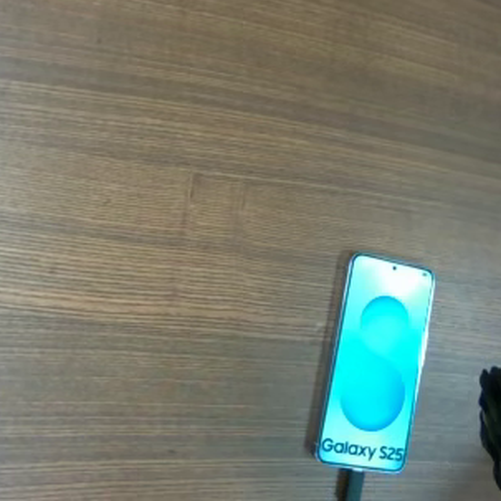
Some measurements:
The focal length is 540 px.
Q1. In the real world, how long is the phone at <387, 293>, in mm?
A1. It's about 147 mm long.

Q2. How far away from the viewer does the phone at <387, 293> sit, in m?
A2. That's 0.389 m.

